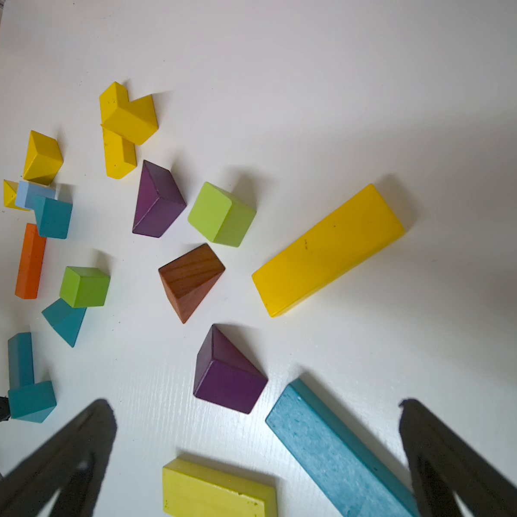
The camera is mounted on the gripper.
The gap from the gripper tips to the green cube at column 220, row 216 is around 12 centimetres.
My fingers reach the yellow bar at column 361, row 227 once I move 6 centimetres right, 3 centimetres up and 8 centimetres forward.
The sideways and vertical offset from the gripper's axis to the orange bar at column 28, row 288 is 28 centimetres left and 11 centimetres down.
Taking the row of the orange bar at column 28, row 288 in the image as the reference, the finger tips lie below it.
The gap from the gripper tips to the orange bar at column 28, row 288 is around 38 centimetres.
